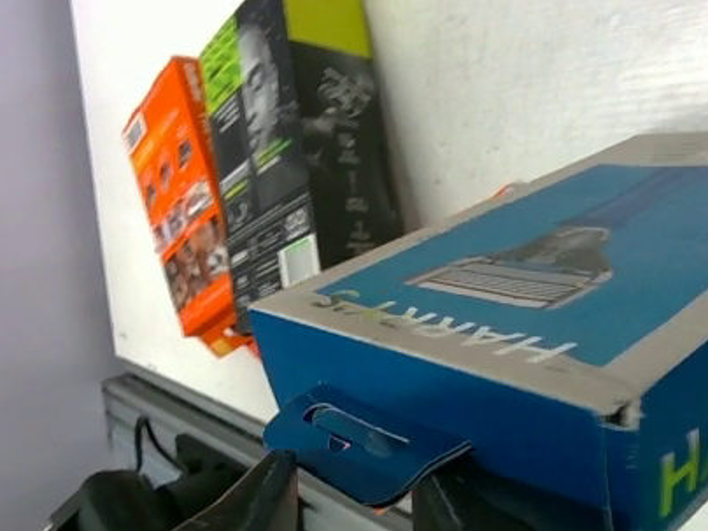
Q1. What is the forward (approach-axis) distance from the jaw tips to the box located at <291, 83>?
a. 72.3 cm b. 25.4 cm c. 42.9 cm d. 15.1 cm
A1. b

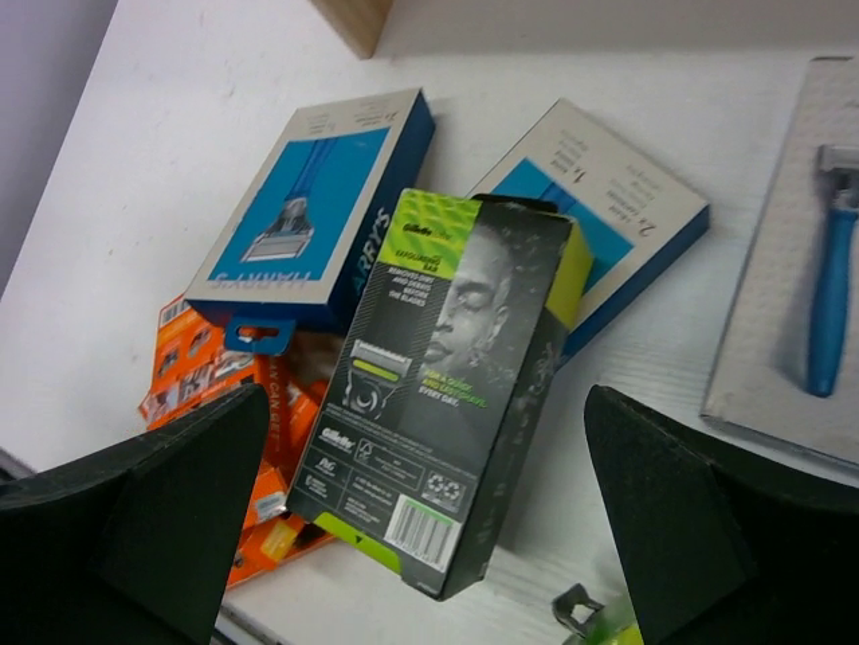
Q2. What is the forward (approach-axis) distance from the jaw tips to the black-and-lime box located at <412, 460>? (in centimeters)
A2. 2.7 cm.

